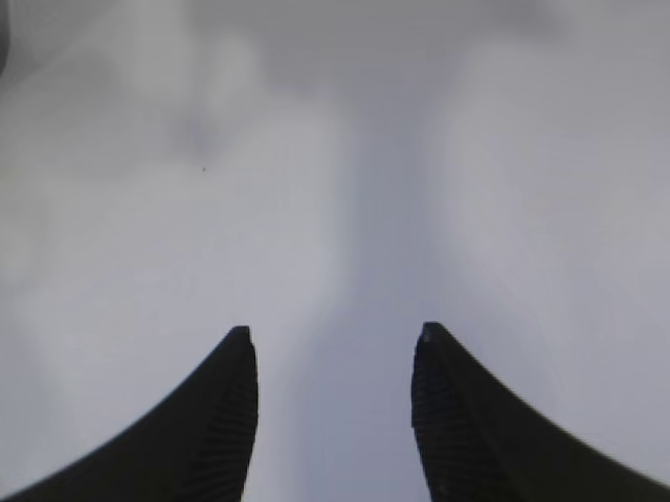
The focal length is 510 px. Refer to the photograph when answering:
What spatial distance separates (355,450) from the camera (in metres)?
0.303

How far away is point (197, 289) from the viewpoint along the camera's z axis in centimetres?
28.2

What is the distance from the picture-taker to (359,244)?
0.271 meters

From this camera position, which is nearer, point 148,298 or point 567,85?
point 567,85

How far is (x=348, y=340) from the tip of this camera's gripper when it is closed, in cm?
16.8

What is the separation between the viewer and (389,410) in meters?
0.295

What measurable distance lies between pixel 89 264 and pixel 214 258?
0.069m

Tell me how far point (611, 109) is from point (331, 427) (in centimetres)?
22.5

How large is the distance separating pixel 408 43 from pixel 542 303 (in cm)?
15.1

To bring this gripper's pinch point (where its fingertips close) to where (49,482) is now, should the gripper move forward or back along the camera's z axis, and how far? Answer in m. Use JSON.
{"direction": "back", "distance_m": 0.058}

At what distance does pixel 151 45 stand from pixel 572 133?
20.9 cm

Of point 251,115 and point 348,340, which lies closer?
point 251,115

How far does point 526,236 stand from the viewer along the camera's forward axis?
0.870ft

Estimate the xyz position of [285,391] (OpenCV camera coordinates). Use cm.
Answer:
(-3.0, 9.2, 29.6)

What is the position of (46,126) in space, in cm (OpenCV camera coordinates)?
(-14.9, -5.4, 26.5)

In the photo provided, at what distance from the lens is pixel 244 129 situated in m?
0.259

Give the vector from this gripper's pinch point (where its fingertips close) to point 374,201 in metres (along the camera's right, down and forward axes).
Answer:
(0.020, -0.041, 0.144)

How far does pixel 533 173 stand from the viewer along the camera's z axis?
257mm

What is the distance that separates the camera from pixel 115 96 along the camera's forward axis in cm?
25.9

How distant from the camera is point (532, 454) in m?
0.069

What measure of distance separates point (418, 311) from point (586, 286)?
0.088 meters

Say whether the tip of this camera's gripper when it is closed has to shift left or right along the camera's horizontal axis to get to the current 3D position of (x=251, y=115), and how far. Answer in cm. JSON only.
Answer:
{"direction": "left", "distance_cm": 4.2}

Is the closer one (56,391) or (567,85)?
(567,85)

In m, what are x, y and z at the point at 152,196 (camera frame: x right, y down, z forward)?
(-0.097, -0.019, 0.271)

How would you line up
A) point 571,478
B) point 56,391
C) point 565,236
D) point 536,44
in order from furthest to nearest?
point 56,391, point 565,236, point 536,44, point 571,478

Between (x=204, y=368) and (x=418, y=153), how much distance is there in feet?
0.611

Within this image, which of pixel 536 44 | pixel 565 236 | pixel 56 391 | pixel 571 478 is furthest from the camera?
pixel 56 391
